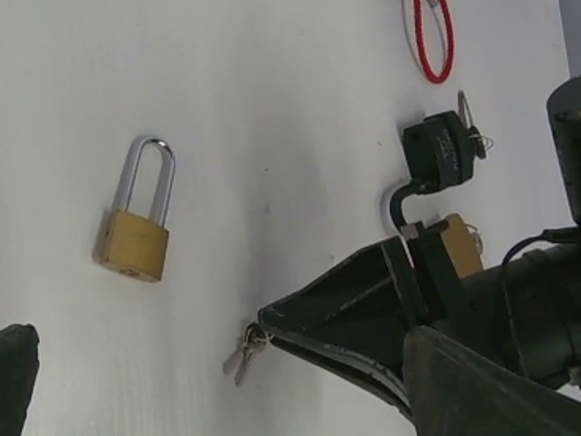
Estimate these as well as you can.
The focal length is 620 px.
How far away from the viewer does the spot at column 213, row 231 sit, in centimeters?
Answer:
32.8 cm
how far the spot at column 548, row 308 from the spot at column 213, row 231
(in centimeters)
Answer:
16.5 cm
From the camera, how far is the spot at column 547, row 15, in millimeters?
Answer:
753 mm
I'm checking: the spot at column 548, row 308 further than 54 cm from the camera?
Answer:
No
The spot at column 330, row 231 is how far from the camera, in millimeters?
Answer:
399 mm
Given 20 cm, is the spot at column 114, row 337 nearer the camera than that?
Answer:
No
